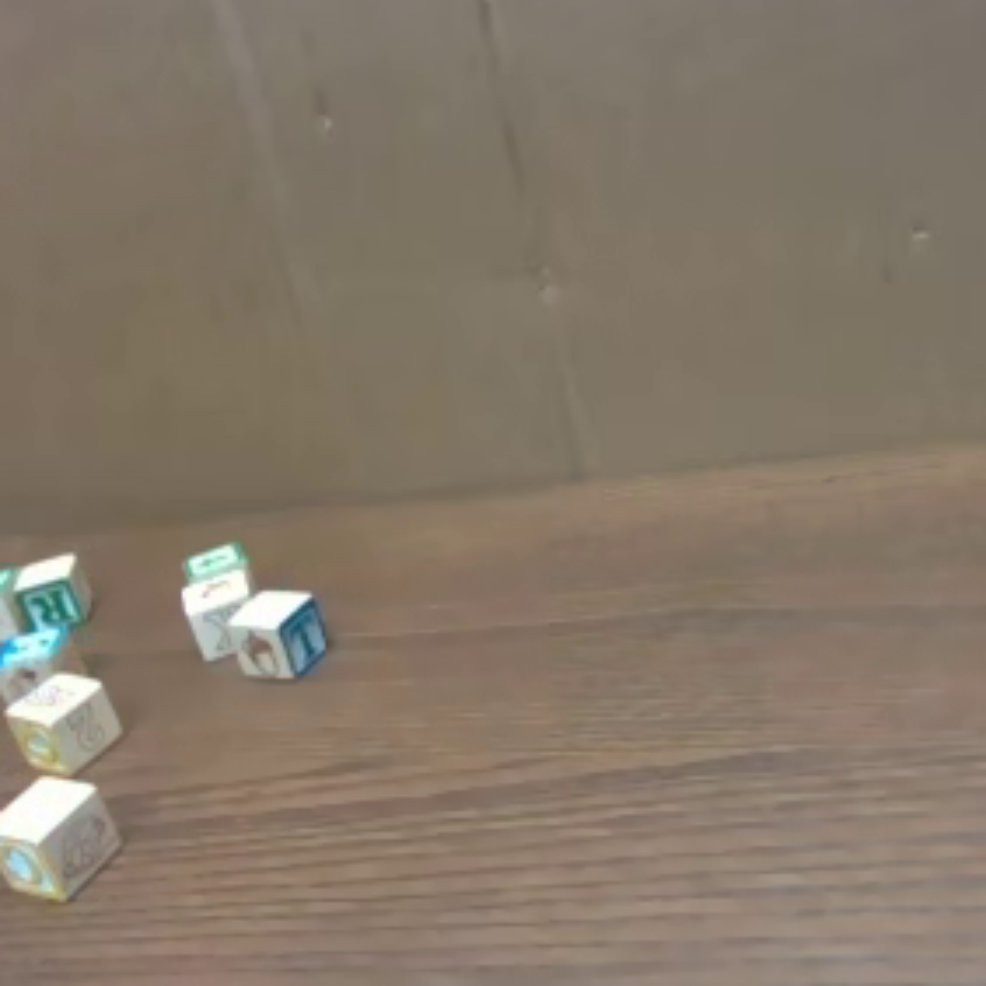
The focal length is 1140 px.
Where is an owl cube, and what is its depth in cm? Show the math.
Location: (54, 837)
Endpoints: (8, 882), (97, 793)
Apparent span = √((97 − 8)² + (882 − 793)²) = 126 px
Actual span ≈ 4.3 cm
Depth = focal length × actual span ÷ apparent span = 1140 × 4.3 ÷ 126 = 38.9 cm
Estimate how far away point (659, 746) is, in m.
0.416
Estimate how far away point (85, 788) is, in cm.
41.5
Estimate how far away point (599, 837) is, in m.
0.378
